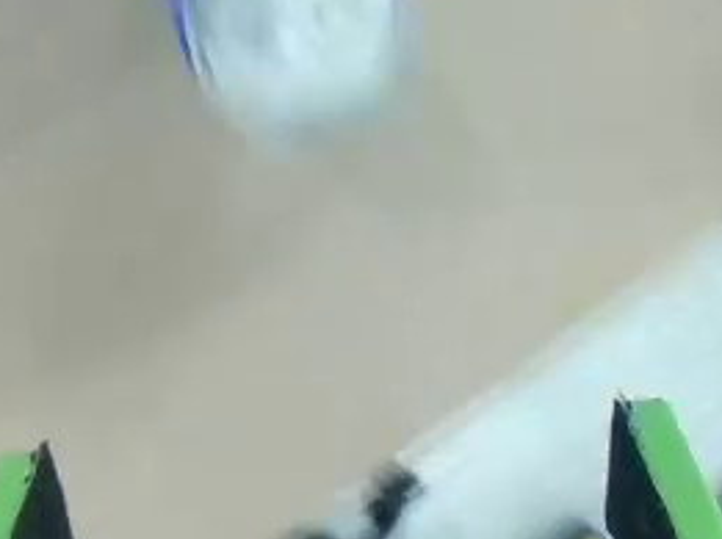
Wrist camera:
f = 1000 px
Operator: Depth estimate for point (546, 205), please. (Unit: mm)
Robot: The depth is 413 mm.
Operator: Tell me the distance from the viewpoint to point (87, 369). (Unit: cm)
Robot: The depth is 39.1 cm.
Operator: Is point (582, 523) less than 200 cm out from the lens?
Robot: Yes.
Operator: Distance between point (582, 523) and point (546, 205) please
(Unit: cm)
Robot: About 39.2 cm, straight-line.
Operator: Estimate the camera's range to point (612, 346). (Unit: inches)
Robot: About 25.7 in from the camera.
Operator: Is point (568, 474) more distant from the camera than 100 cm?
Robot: No.
